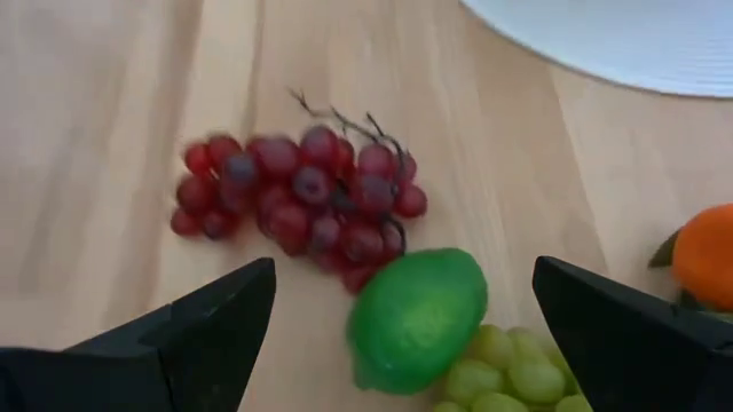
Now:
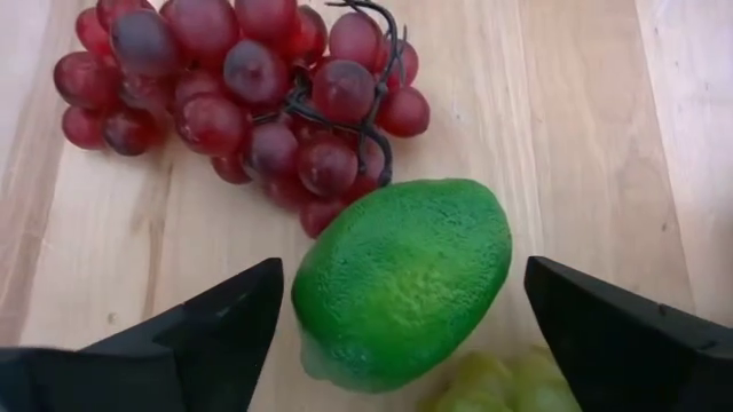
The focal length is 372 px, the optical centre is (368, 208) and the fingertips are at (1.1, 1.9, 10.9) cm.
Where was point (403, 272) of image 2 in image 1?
[422, 308]
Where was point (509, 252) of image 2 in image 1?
[485, 294]
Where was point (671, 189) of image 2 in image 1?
[600, 243]
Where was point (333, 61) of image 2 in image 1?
[363, 175]
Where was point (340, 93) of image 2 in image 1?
[369, 196]
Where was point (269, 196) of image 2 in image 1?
[318, 264]
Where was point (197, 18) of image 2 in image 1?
[277, 154]
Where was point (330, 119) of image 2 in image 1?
[364, 213]
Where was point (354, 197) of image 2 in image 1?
[381, 264]
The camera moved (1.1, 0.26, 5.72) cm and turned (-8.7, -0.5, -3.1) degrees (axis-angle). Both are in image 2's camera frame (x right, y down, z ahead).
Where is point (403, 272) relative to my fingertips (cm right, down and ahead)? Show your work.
In image 1: (422, 308)
Lens distortion: small
With the camera's turn undone = (422, 308) rotated by (8.7, 0.5, 3.1) degrees = (420, 252)
Parallax in y = 252 − 272 = -20 px
Pixels from centre = 252 − 208 = 44 px
Depth = (focal length × move down − pixels from centre × move ahead) ÷ parallax = (372 × 0.26 − 44 × 5.72) ÷ (-20) = (96.72 − 251.68) ÷ (-20) = -154.96 ÷ (-20) = 7.7 cm
Right of the camera = (x − centre x) × depth ÷ focal length = (403 − 368) × 7.7 ÷ 372 = 0.7 cm
Down from the camera = (y − centre y) × depth ÷ focal length = (272 − 208) × 7.7 ÷ 372 = 1.3 cm
Offset = (right, down, depth) − fingertips = (0.7, 1.3, 7.7) − (1.1, 1.9, 10.9) = (-0.4, -0.6, -3.2) cm
Between the fingers? maybe
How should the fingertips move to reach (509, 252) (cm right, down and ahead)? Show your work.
In image 1: (485, 294)
Lens distortion: small
With the camera's turn undone = (485, 294) rotated by (8.7, 0.5, 3.1) degrees = (482, 242)
Parallax in x = 482 − 509 = -27 px
Pixels from centre = 482 − 368 = 114 px
Depth = (focal length × move right − pixels from centre × move ahead) ÷ parallax = (372 × 1.1 − 114 × 5.72) ÷ (-27) = (409.2 − 652.08) ÷ (-27) = -242.88 ÷ (-27) = 9.0 cm
Right of the camera = (x − centre x) × depth ÷ focal length = (509 − 368) × 9.0 ÷ 372 = 3.4 cm
Down from the camera = (y − centre y) × depth ÷ focal length = (252 − 208) × 9.0 ÷ 372 = 1.1 cm
Offset = (right, down, depth) − fingertips = (3.4, 1.1, 9.0) − (1.1, 1.9, 10.9) = (2.3, -0.8, -1.9) cm
Between the fingers? maybe
